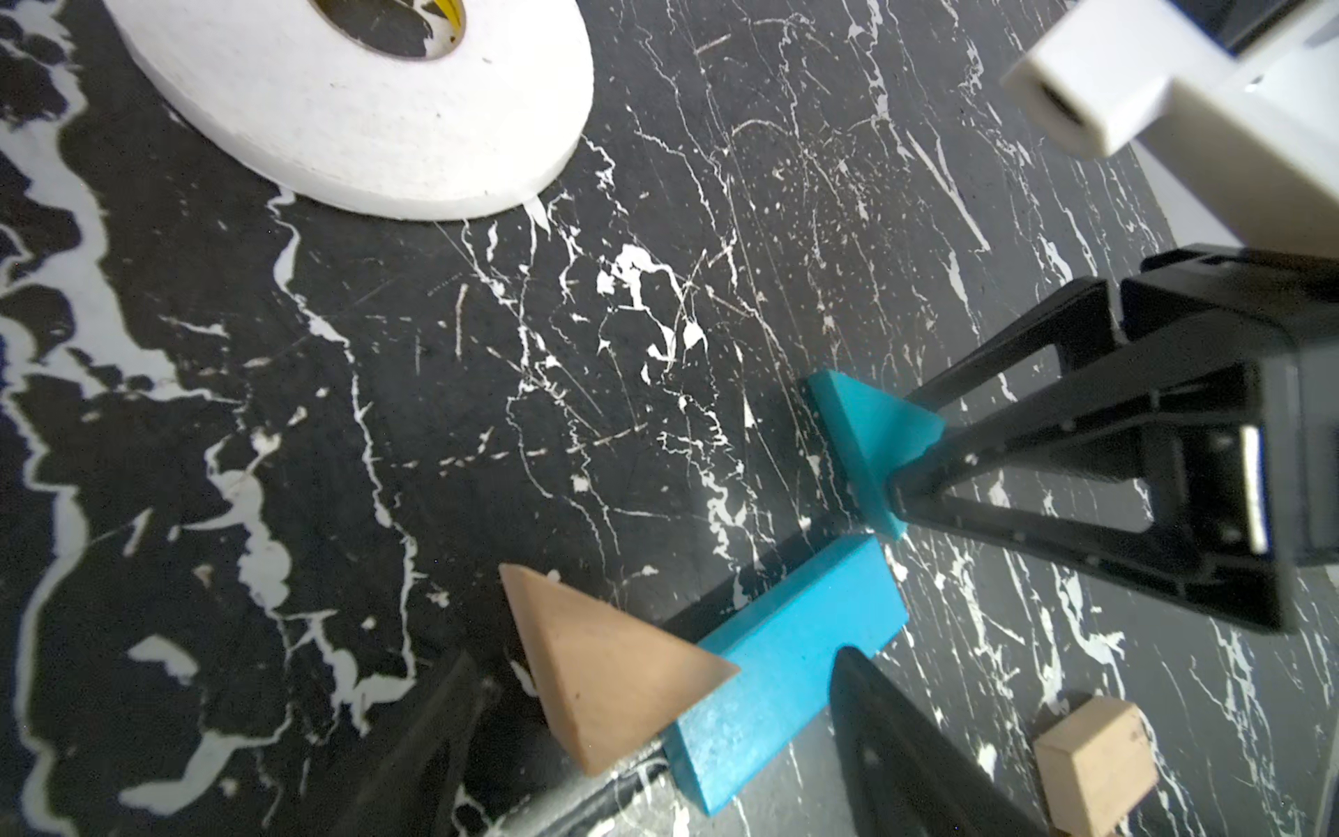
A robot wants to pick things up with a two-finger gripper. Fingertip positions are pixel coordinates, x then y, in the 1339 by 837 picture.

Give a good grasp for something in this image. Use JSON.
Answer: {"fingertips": [[536, 798], [623, 564]]}

